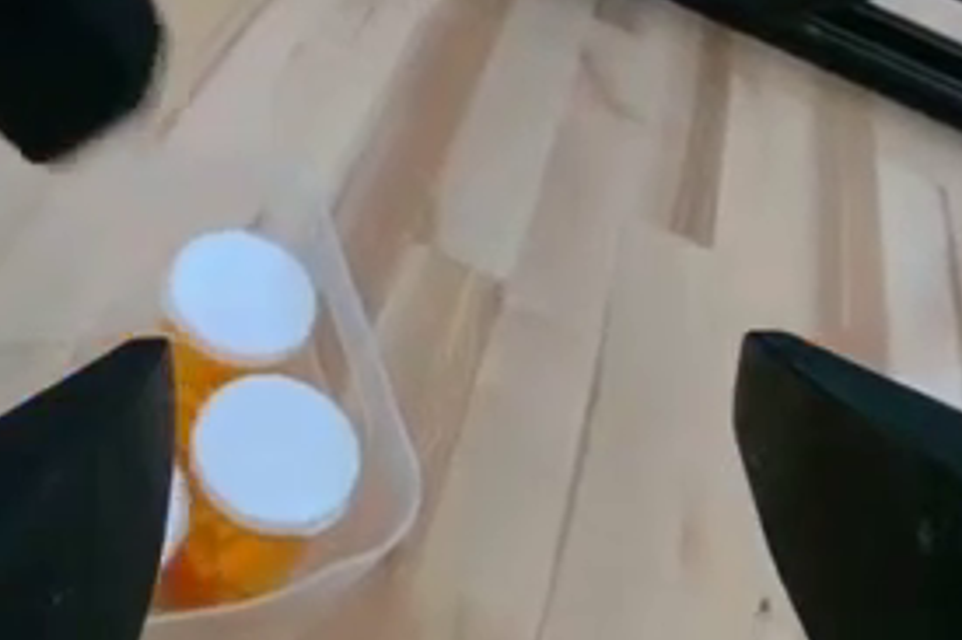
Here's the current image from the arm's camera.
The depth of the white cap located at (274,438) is thirty centimetres.
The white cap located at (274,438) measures five centimetres across.
